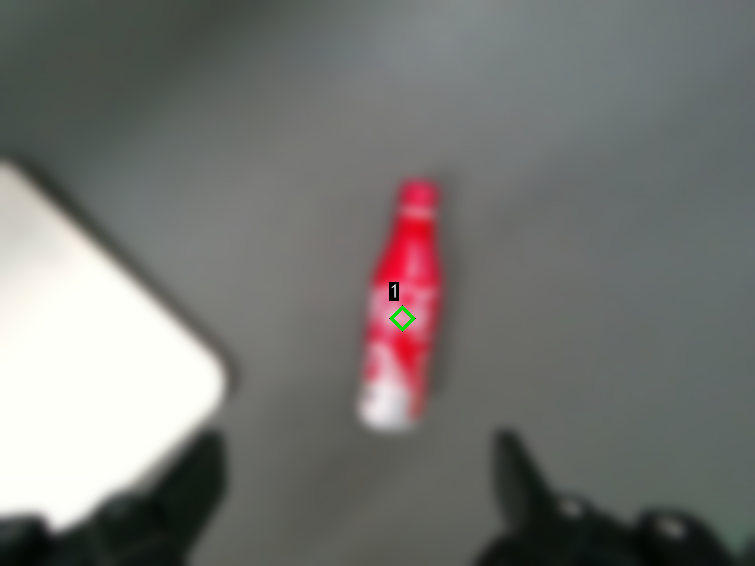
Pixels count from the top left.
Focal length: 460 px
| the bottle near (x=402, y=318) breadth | 0.049 metres |
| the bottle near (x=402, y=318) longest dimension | 0.183 metres |
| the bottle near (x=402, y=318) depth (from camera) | 0.320 metres |
